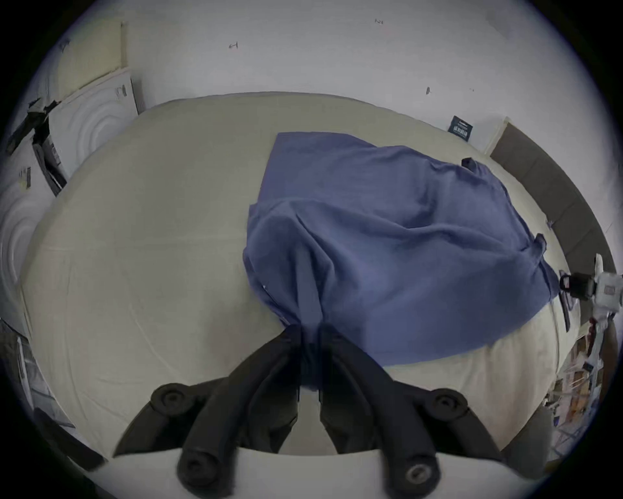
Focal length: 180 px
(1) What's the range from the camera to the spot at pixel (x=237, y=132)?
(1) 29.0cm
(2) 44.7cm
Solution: (1) 29.0cm
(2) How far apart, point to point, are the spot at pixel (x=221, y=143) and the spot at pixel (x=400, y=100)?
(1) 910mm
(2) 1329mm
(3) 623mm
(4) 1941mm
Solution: (1) 910mm
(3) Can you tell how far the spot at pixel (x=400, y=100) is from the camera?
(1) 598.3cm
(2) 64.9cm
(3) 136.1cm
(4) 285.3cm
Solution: (2) 64.9cm
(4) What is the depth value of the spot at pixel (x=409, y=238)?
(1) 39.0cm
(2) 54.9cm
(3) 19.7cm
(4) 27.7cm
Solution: (3) 19.7cm
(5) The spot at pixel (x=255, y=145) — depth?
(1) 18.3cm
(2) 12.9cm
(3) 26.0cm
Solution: (3) 26.0cm
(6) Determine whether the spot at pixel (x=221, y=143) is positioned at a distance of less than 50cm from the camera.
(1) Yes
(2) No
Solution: (1) Yes
